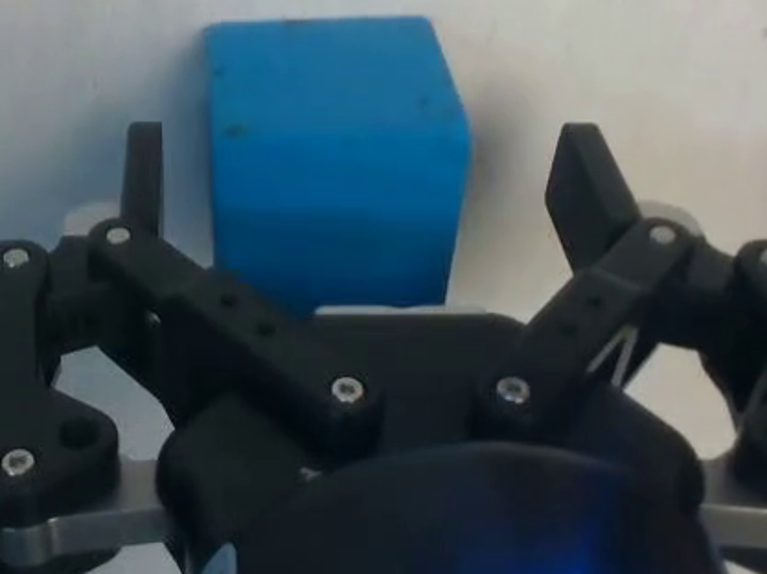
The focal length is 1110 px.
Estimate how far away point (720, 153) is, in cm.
28.1
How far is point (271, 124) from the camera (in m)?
0.22
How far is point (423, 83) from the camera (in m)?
0.23
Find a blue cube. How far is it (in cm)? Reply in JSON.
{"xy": [341, 131], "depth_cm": 21.7}
